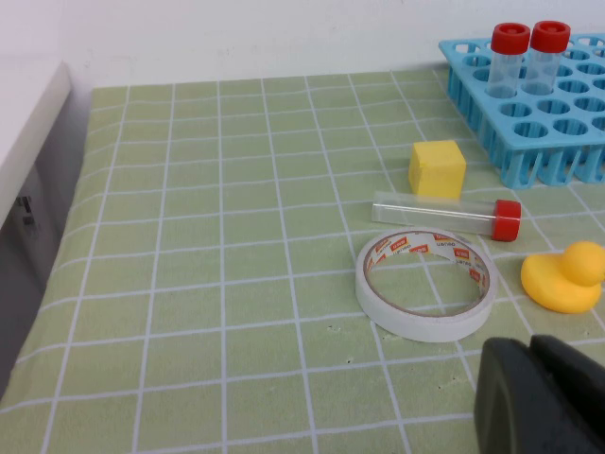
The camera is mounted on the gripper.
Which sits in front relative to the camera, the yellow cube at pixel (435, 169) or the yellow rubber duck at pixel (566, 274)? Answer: Closer: the yellow rubber duck
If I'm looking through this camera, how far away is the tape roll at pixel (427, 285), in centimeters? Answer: Maybe 40.0 cm.
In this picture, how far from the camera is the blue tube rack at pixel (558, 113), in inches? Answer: 19.6 in or so.
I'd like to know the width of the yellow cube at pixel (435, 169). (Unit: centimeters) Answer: About 4.7 cm, judging by the image.
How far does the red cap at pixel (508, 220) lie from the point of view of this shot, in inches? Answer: Maybe 16.6 in.
